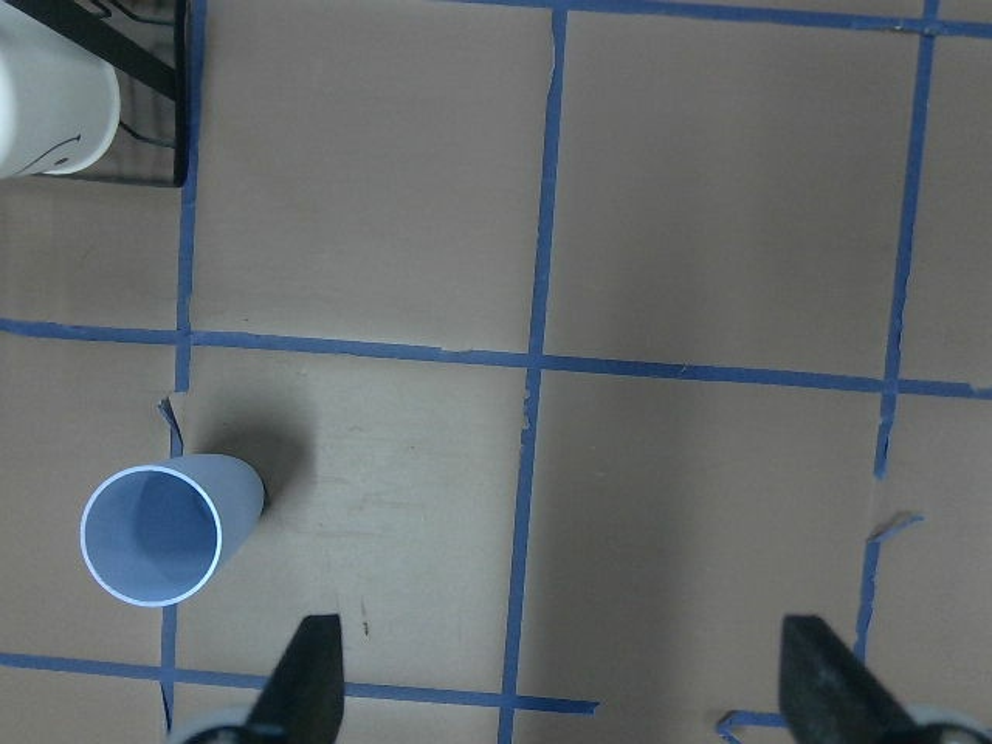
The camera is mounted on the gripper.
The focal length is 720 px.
Operator: What's the spacing between the jaw tips and the cup seen at [163, 523]?
(A) 157 mm
(B) 246 mm
(C) 385 mm
(D) 604 mm
Robot: (C) 385 mm
